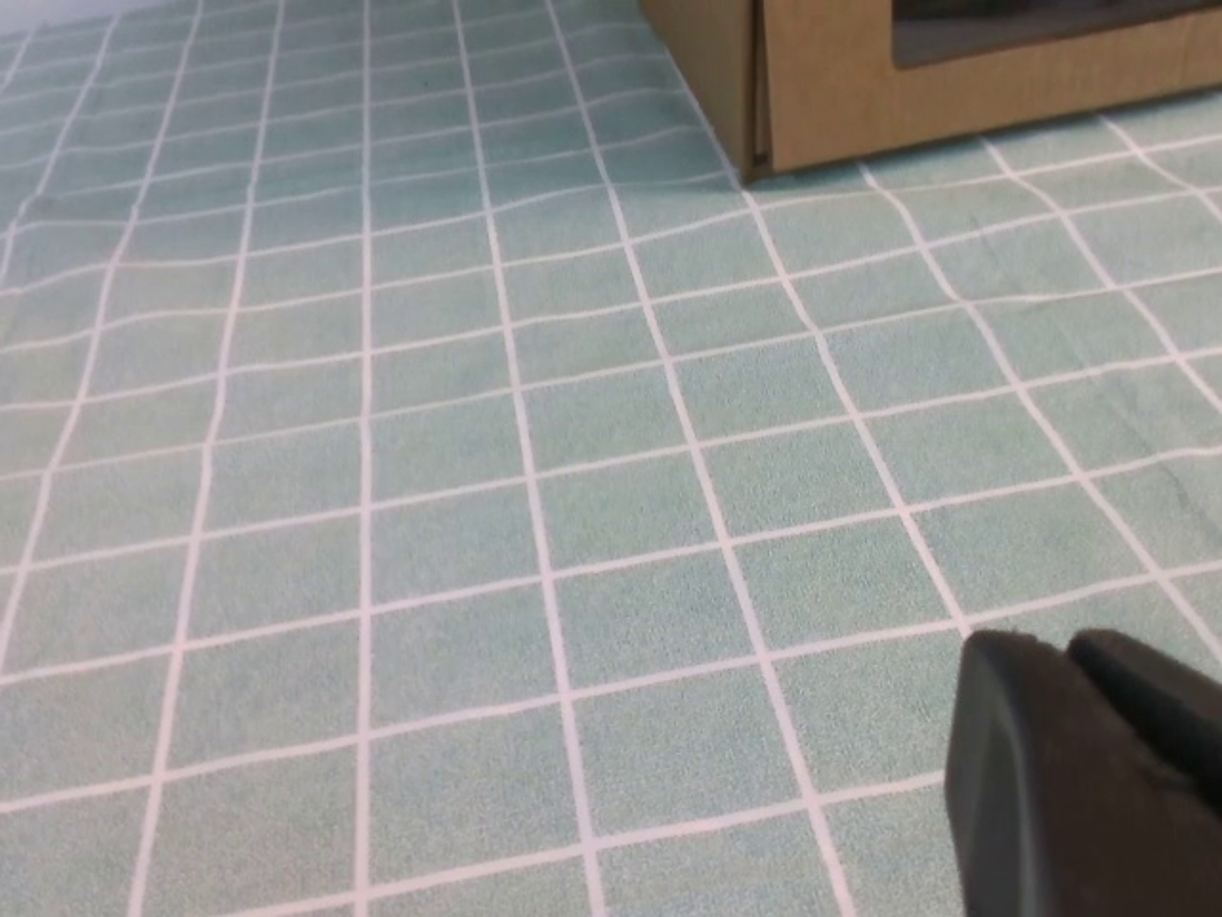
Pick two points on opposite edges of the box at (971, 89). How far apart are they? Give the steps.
True size ≈ 19.1 cm
Edges: (692, 89), (1194, 89)
Size in the image = 1194 - 692 = 502 px
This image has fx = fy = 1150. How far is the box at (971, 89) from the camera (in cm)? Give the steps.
Distance from the camera = focal length × true size / size in the image = 1150 × 19.1 / 502 = 43.8 cm
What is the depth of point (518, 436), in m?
0.344
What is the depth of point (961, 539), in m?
0.294
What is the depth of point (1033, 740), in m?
0.092
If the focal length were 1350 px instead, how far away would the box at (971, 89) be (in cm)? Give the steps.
Distance from the camera = focal length × true size / size in the image = 1350 × 19.1 / 502 = 51.4 cm
